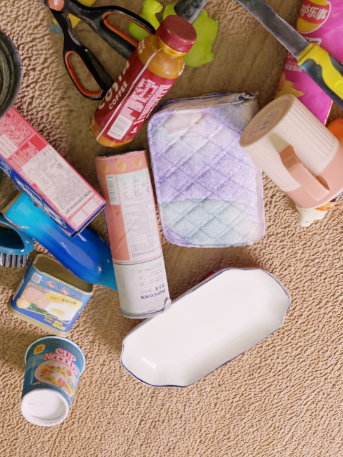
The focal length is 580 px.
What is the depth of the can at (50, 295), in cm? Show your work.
Opposite edges: (20, 281), (79, 315)
True span across the line of sight ≈ 9.8 cm
Apparent span = √((79 − 20)² + (315 − 281)²) = 68 px
Distance = focal length × true span ÷ apparent span = 580 × 9.8 ÷ 68 = 83.6 cm
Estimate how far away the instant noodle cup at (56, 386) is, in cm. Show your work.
Opposite edges: (52, 335), (52, 425)
True span across the line of sight ≈ 13.7 cm
Apparent span = 425 − 335 = 90 px
Distance = focal length × true span ÷ apparent span = 580 × 13.7 ÷ 90 = 88.3 cm
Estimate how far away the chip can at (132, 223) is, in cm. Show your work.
Opposite edges: (120, 153), (148, 317)
True span across the line of sight ≈ 21.7 cm
Apparent span = √((148 − 120)² + (317 − 153)²) = 166 px
Distance = focal length × true span ÷ apparent span = 580 × 21.7 ÷ 166 = 75.8 cm
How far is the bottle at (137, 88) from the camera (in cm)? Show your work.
Opposite edges: (186, 21), (99, 143)
True span across the line of sight ≈ 17.2 cm
Apparent span = √((186 − 99)² + (143 − 21)²) = 150 px
Distance = focal length × true span ÷ apparent span = 580 × 17.2 ÷ 150 = 66.5 cm
